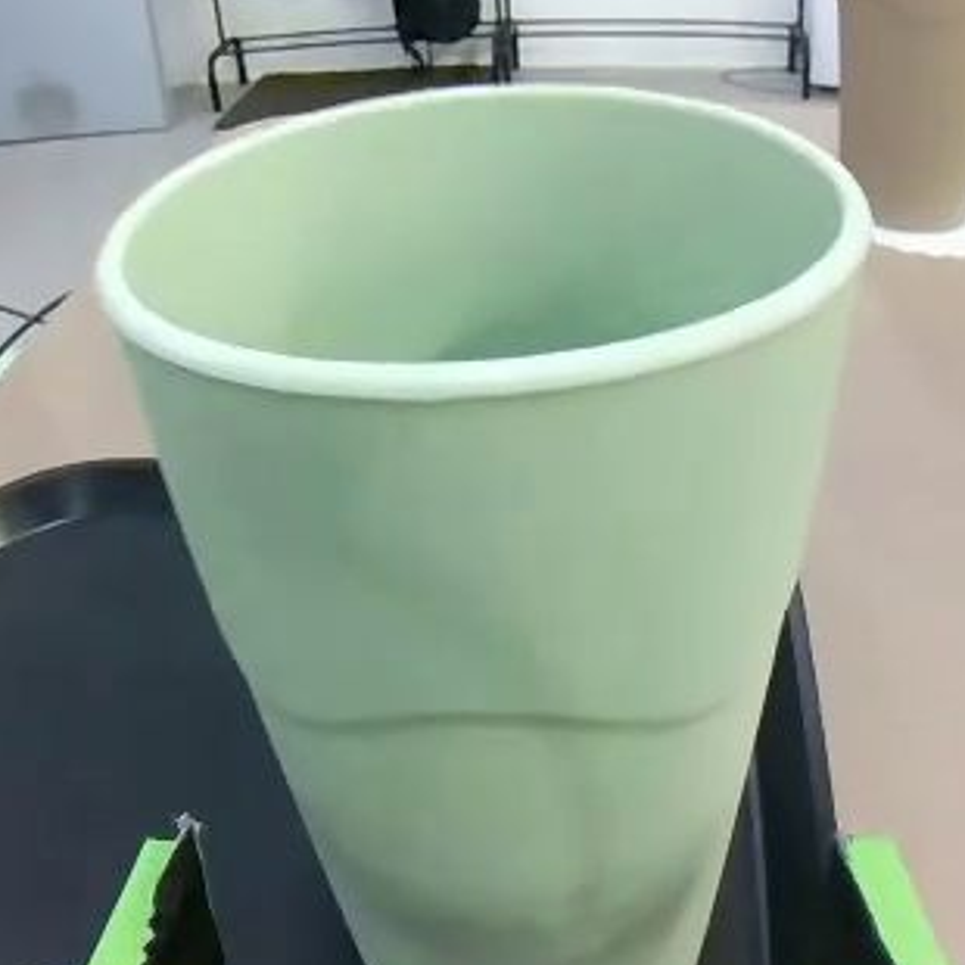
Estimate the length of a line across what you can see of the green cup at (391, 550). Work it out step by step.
Actual size ≈ 6.9 cm
Edge pixels: (178, 506), (775, 632)
Size in the image = √((775 - 178)² + (632 - 506)²) = 610 px
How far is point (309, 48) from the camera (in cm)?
382.9
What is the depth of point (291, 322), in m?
0.159
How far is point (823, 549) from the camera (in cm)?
31.9
